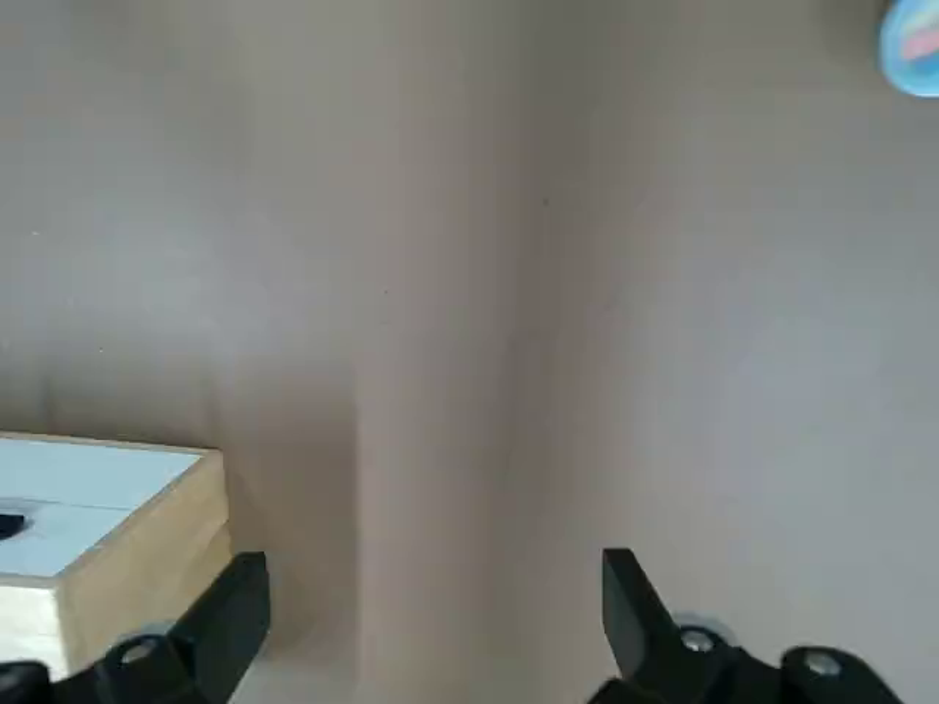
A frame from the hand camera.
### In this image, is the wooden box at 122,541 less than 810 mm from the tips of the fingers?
yes

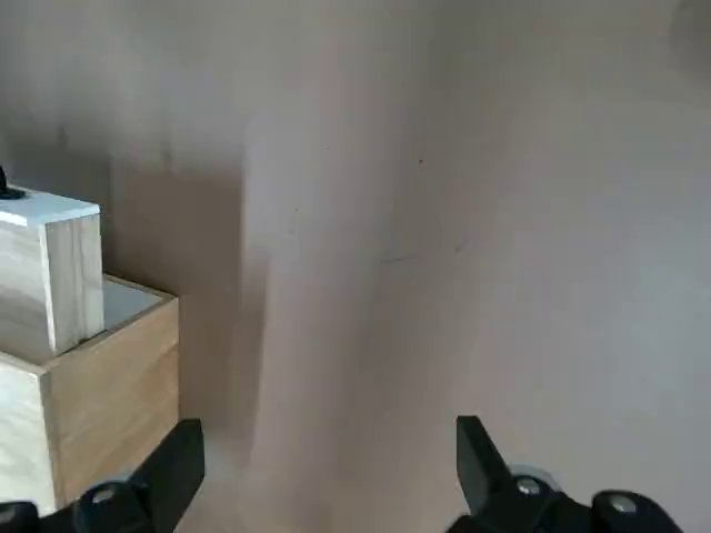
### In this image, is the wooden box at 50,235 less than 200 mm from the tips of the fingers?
no

